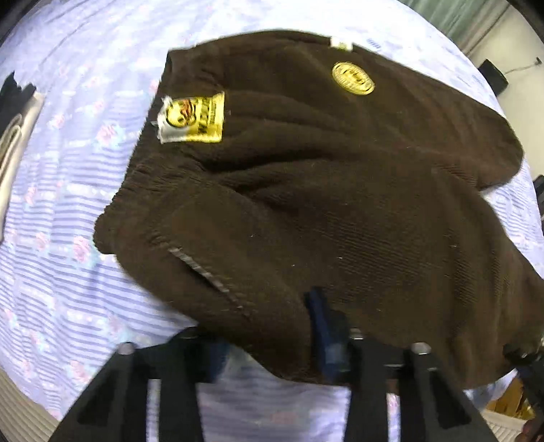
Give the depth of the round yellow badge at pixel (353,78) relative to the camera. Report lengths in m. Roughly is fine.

0.16 m

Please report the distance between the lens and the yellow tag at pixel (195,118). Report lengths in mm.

116 mm

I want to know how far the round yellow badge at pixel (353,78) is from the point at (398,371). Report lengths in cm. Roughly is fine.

21 cm

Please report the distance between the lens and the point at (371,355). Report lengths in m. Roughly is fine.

0.06 m

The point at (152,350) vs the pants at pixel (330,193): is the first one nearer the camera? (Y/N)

Y

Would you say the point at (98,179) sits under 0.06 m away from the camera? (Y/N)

N

